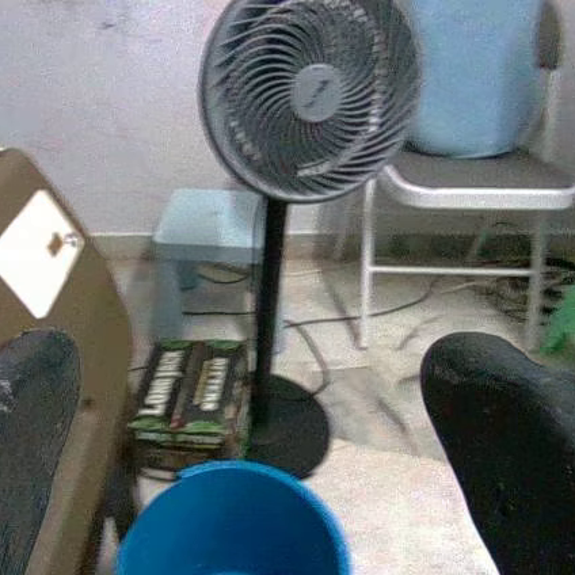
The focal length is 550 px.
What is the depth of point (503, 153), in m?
1.198
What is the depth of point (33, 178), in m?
0.382
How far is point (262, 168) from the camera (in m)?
0.651
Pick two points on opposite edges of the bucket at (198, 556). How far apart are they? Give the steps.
True size ≈ 27.0 cm
Endpoints: (117, 556), (349, 556)
Size in the image = 349 - 117 = 232 px
